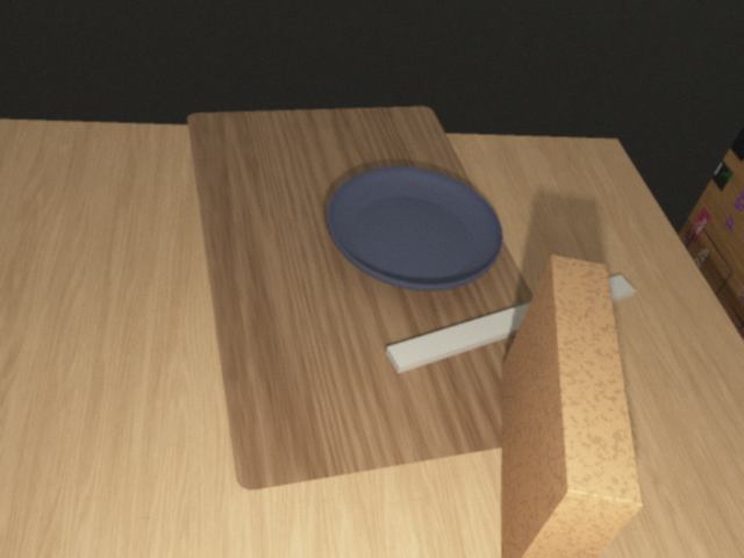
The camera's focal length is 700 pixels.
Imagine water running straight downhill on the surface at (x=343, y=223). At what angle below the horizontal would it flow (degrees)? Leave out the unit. 23
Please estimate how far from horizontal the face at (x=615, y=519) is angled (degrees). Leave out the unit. 90
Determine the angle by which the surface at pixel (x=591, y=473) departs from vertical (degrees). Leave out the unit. 90
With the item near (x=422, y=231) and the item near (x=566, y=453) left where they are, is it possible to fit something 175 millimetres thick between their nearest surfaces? No.
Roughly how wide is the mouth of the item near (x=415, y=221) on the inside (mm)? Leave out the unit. 183
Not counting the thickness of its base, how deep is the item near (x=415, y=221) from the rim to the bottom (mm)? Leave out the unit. 22
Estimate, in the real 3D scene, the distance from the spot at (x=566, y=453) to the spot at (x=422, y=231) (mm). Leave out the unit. 382
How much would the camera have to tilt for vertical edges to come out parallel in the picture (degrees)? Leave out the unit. 46
